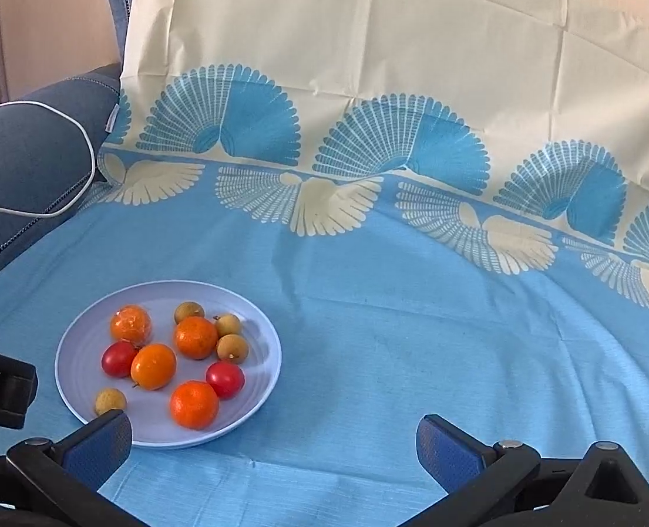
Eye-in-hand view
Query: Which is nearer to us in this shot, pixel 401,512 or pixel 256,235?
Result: Pixel 401,512
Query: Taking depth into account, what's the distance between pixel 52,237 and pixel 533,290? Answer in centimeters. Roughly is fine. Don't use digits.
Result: Sixty-one centimetres
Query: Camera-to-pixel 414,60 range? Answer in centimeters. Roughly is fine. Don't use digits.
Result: Sixty-one centimetres
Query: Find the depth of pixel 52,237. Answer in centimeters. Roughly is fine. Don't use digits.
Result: Forty-seven centimetres
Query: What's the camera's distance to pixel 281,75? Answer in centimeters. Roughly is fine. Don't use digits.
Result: Sixty-three centimetres
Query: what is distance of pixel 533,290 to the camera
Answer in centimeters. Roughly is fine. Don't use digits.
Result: Fifty-two centimetres
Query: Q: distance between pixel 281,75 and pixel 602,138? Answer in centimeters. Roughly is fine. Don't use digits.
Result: Fifty-one centimetres
